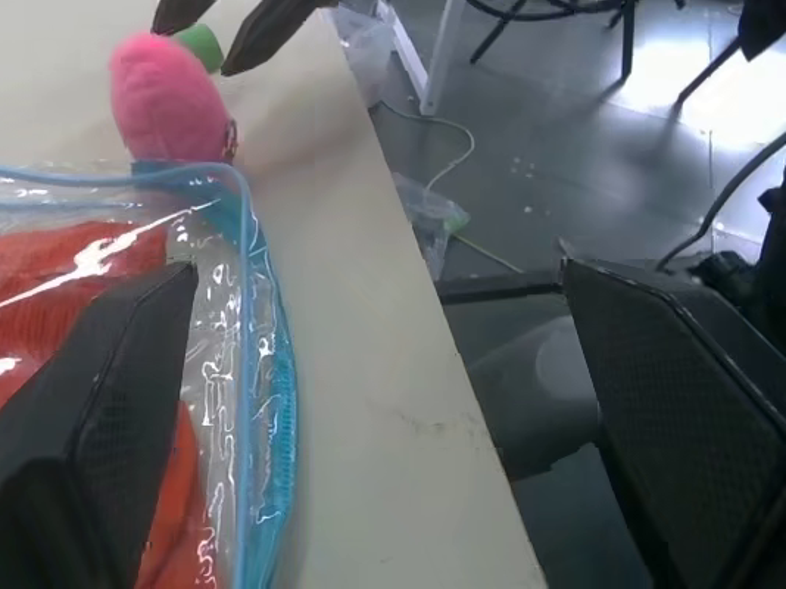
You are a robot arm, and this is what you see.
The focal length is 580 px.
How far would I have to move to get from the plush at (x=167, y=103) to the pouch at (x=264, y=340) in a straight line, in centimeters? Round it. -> 14 centimeters or so.
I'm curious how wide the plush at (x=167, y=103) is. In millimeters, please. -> I'd estimate 58 millimeters.
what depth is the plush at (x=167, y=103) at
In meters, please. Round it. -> Its depth is about 0.31 meters.
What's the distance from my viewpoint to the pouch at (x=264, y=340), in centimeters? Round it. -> I'd estimate 28 centimeters.
